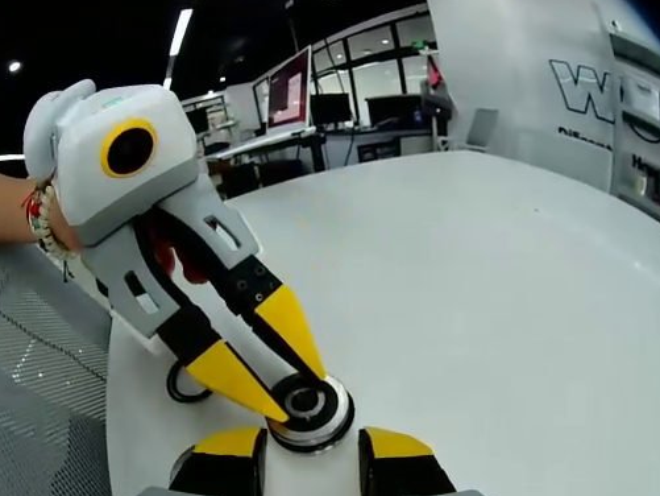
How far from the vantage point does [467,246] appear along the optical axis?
275mm

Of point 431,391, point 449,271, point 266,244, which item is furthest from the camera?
point 266,244

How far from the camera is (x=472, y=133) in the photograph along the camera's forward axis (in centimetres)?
197.7

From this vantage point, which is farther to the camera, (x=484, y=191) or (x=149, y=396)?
(x=484, y=191)

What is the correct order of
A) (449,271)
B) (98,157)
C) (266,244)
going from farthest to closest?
(266,244) → (449,271) → (98,157)

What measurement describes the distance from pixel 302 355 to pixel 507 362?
5.04 inches

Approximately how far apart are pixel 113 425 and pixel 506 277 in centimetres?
33.4

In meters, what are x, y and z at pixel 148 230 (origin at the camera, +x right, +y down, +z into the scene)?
(-0.106, -0.014, 0.139)

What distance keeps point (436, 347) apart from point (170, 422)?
0.568 feet

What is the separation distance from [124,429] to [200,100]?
588.1cm

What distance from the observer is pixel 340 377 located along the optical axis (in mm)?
148

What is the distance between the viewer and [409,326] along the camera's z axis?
0.592ft

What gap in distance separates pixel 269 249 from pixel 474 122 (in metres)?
2.31

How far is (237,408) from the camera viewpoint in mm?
133

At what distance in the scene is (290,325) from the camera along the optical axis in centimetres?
12.5

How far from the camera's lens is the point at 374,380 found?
14.3cm

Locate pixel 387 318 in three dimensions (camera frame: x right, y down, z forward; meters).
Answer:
(0.042, 0.049, 0.190)

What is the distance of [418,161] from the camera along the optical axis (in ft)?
2.43

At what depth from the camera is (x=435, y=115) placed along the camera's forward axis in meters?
2.12

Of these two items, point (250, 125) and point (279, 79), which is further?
point (250, 125)

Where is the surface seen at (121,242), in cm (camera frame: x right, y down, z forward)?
(-10.3, -0.7, 11.2)

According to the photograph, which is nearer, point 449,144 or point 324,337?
point 324,337

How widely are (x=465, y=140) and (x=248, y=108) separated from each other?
14.006ft
